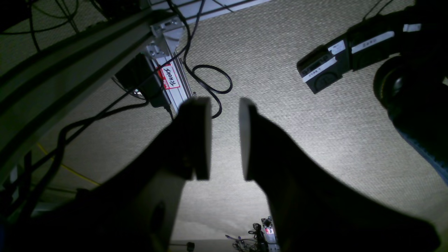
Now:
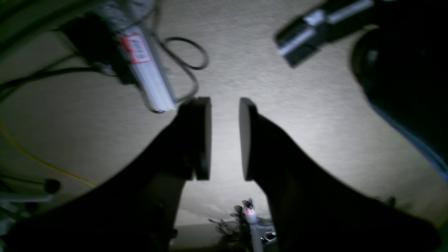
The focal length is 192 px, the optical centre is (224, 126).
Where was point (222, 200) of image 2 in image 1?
[241, 216]
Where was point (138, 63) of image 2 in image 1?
[168, 88]
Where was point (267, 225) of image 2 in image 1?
hidden
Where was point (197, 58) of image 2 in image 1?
[222, 83]
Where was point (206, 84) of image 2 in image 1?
[229, 106]
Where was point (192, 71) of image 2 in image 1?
[217, 95]
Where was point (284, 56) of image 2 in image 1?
[306, 82]
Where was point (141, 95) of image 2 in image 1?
[169, 115]
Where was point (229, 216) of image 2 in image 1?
[247, 234]
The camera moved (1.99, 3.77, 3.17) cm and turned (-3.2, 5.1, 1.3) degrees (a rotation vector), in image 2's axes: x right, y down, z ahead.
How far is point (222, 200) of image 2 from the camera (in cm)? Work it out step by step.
Match in image 1: (241, 216)
Lens distortion: small
With the camera's turn undone = (241, 216) rotated by (3.2, -5.1, -1.3) degrees = (226, 203)
Parallax in x = 226 − 222 = 4 px, too small to triangulate
Estimated depth ≈ 127.6 cm
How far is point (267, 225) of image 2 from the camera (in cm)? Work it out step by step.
Match in image 1: hidden, so can't triangulate
Estimated depth ≈ 138.9 cm
